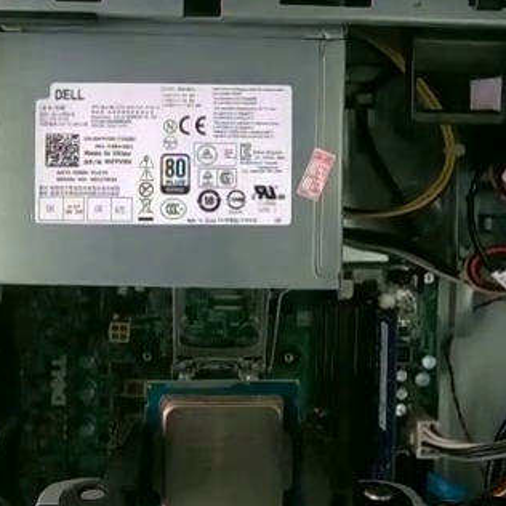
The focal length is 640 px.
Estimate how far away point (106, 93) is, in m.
0.192
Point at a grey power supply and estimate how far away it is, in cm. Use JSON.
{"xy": [133, 156], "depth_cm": 19.2}
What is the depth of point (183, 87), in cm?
19.2
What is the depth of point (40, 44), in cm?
19.1
